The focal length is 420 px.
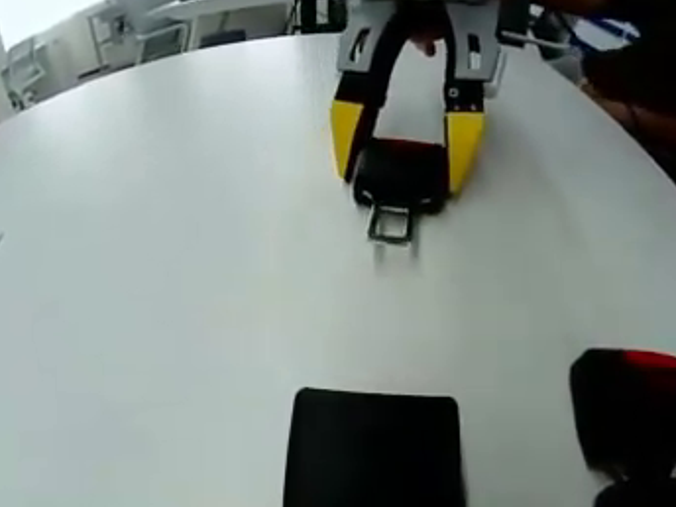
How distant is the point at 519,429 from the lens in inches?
5.25

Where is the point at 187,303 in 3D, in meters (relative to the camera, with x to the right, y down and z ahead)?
(-0.071, 0.021, 0.186)

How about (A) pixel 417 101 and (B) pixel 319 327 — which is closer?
(B) pixel 319 327

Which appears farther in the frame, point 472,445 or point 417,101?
point 417,101

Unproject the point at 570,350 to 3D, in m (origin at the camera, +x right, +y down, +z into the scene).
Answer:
(0.102, 0.037, 0.158)

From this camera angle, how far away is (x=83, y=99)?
49.9cm

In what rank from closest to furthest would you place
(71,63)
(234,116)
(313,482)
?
(313,482), (234,116), (71,63)

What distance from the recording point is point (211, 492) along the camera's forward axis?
12.2cm

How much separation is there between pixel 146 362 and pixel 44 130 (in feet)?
1.521

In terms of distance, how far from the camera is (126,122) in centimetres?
37.6

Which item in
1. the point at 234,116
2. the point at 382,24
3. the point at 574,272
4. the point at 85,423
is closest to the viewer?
the point at 85,423

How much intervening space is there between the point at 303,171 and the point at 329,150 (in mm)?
32

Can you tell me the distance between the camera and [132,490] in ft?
0.400

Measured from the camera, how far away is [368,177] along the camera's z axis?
0.731 ft

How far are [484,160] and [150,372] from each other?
0.241 meters

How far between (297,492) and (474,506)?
0.065m

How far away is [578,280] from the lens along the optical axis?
189 millimetres

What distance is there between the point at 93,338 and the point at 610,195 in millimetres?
329

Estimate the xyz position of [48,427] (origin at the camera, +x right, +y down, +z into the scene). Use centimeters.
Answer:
(-13.2, 6.7, 14.1)

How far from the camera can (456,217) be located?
8.81 inches

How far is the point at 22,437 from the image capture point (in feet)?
0.450

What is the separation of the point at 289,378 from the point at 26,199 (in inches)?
12.38

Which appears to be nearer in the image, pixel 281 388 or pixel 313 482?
pixel 313 482
